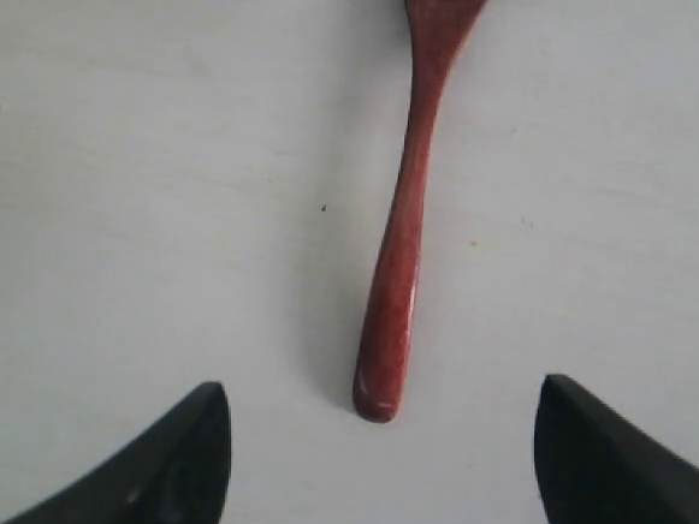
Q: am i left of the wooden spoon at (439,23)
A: yep
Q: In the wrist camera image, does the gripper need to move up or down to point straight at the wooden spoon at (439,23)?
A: up
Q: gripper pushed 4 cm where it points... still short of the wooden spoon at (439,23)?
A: yep
